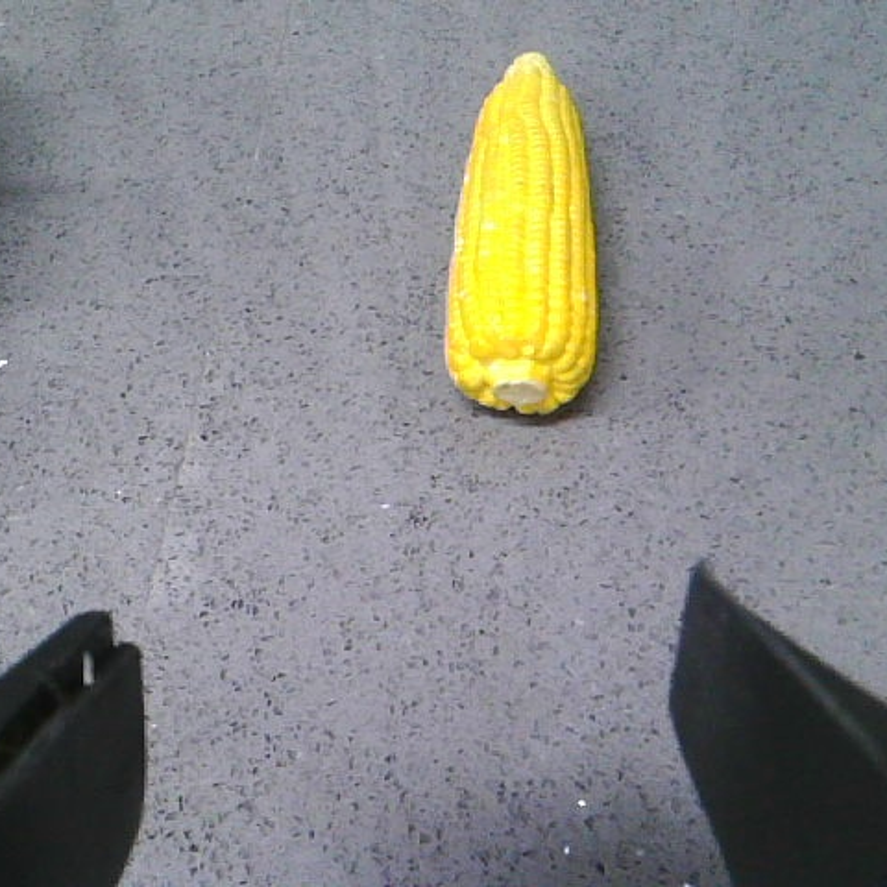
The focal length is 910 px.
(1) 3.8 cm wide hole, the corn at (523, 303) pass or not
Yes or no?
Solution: no
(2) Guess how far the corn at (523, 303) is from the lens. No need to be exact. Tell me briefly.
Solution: I'd estimate 29 cm.
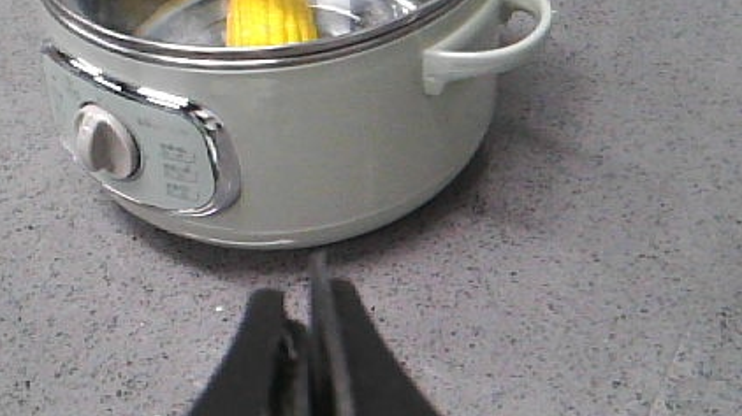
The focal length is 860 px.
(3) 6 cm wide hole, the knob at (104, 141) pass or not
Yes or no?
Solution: yes
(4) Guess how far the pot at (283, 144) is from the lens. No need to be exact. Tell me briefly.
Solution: I'd estimate 38 cm.
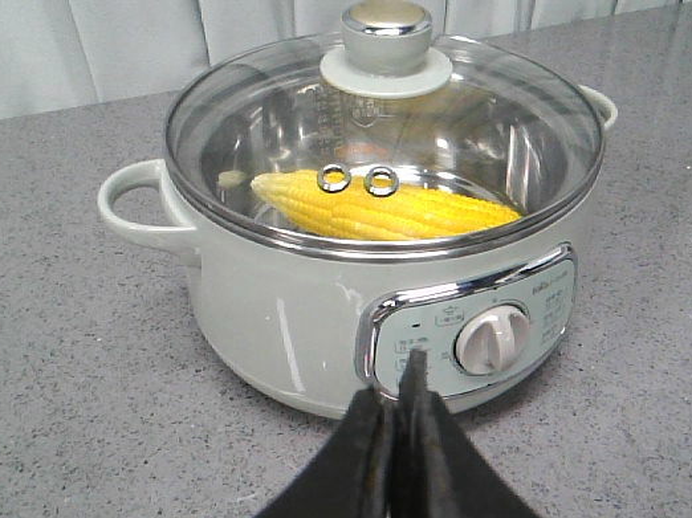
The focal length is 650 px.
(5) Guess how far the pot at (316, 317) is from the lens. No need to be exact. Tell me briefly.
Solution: I'd estimate 30 cm.
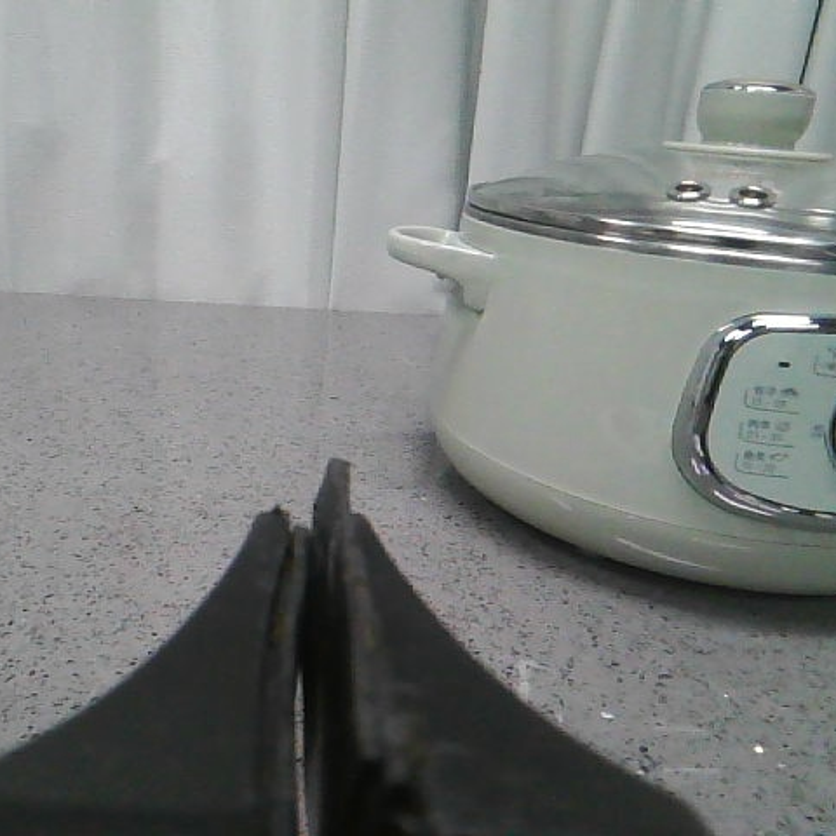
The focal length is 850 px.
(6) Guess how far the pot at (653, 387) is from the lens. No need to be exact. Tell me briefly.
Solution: I'd estimate 30 cm.
